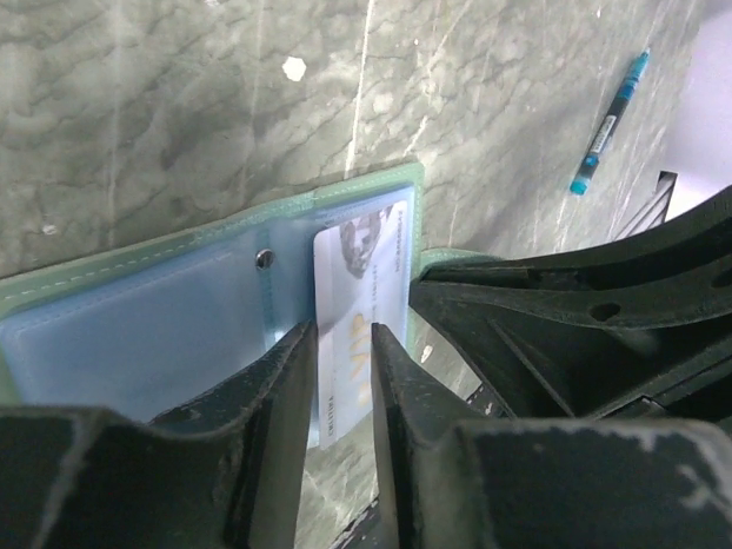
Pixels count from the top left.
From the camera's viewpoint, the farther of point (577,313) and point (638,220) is point (638,220).
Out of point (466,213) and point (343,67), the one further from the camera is point (466,213).
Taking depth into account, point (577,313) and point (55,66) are 15 cm apart.
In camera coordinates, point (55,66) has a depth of 9 cm.
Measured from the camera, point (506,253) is 28 cm away.
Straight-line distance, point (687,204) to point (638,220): 12 cm.
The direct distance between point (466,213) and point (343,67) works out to 11 cm.
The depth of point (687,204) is 57 cm.
